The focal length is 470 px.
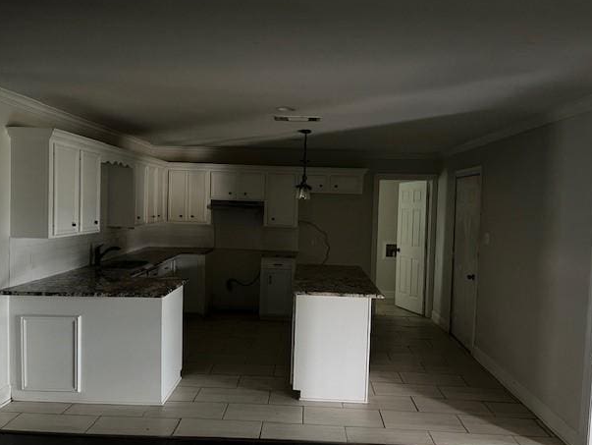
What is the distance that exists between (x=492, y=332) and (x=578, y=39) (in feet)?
10.8

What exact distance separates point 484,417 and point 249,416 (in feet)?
6.07

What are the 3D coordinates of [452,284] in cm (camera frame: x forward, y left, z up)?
(611, -203, -80)

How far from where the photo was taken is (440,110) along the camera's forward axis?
384 cm

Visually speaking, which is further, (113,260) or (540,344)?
(113,260)

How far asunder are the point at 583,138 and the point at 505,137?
133 cm

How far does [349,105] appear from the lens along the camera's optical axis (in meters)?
3.75

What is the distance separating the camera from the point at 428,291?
6.97 metres

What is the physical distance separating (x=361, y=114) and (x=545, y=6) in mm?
2330

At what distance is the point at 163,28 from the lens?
7.10ft

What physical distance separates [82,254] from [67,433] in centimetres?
205

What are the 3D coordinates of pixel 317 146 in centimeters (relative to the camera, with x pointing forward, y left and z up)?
(651, -30, 105)

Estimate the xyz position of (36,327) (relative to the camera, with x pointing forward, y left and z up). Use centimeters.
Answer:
(363, 202, -82)

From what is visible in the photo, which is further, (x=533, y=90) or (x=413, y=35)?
(x=533, y=90)

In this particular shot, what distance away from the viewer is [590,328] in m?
3.10

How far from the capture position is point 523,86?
303cm

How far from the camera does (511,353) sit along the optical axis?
4.28 meters

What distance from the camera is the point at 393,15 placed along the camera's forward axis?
1.93m

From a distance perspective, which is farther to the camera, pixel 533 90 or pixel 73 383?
pixel 73 383

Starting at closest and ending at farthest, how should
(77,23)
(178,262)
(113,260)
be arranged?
(77,23) < (113,260) < (178,262)

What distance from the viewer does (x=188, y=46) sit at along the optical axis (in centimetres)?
240

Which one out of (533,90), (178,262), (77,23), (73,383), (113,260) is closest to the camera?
(77,23)

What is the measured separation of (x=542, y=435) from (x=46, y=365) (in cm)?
379
